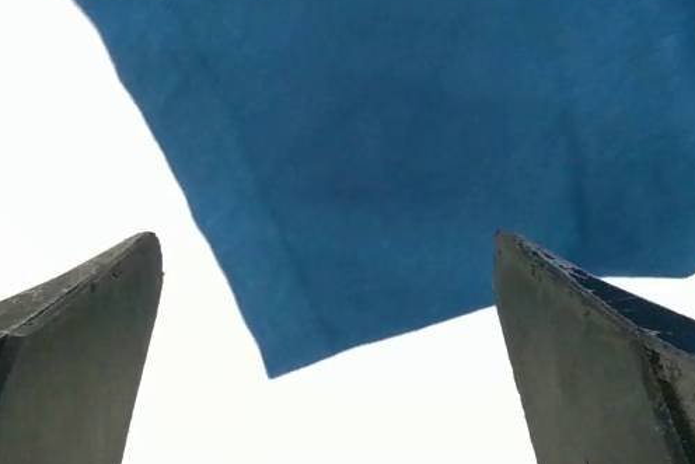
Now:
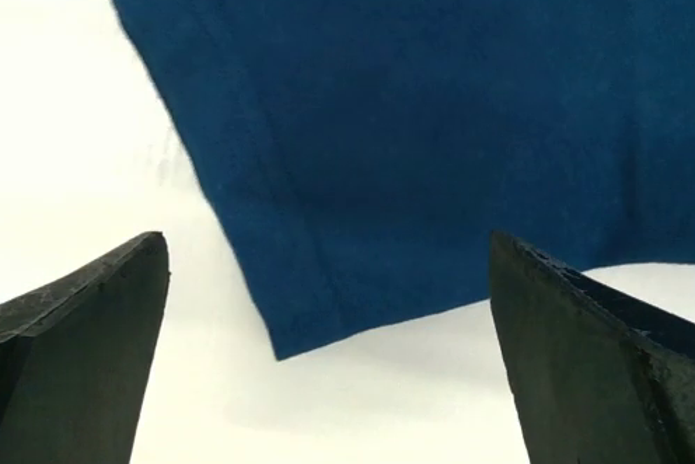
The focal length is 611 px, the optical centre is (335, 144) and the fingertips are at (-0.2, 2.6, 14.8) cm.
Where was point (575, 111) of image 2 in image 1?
[524, 141]
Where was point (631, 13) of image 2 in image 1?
[564, 52]
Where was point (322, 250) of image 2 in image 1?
[305, 273]
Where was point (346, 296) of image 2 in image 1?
[328, 317]
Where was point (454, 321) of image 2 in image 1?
[430, 340]
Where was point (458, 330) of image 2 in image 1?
[434, 348]
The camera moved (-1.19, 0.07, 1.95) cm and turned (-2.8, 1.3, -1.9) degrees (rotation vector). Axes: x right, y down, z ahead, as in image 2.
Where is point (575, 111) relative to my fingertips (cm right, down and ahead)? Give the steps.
Match in image 1: (524, 141)
Lens distortion: small
Without the rotation = (524, 141) rotated by (2.8, -1.3, 1.9) degrees = (510, 117)
Parallax in x = 510 - 575 = -65 px
Pixels from centre = 510 - 335 = 175 px
Depth = (focal length * move right - pixels from centre * move ahead) / parallax = (611 * (-1.19) - 175 * 1.95) / (-65) = (-727.09 - 341.25) / (-65) = -1068.34 / (-65) = 16.4 cm
Right of the camera = (x - centre x) * depth / focal length = (575 - 335) * 16.4 / 611 = 6.4 cm
Down from the camera = (y - centre y) * depth / focal length = (111 - 144) * 16.4 / 611 = -0.9 cm
From the fingertips = (right, down, depth) - fingertips = (6.4, -0.9, 16.4) - (-0.2, 2.6, 14.8) = (6.6, -3.5, 1.6) cm
Between the fingers? no
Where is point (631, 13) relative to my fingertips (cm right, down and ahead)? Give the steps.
Match in image 1: (564, 52)
Lens distortion: small
Without the rotation = (564, 52) rotated by (2.8, -1.3, 1.9) degrees = (554, 30)
Parallax in x = 554 - 631 = -77 px
Pixels from centre = 554 - 335 = 219 px
Depth = (focal length * move right - pixels from centre * move ahead) / parallax = (611 * (-1.19) - 219 * 1.95) / (-77) = (-727.09 - 427.05) / (-77) = -1154.14 / (-77) = 15.0 cm
Right of the camera = (x - centre x) * depth / focal length = (631 - 335) * 15.0 / 611 = 7.3 cm
Down from the camera = (y - centre y) * depth / focal length = (13 - 144) * 15.0 / 611 = -3.2 cm
From the fingertips = (right, down, depth) - fingertips = (7.3, -3.2, 15.0) - (-0.2, 2.6, 14.8) = (7.5, -5.8, 0.2) cm
Between the fingers? no
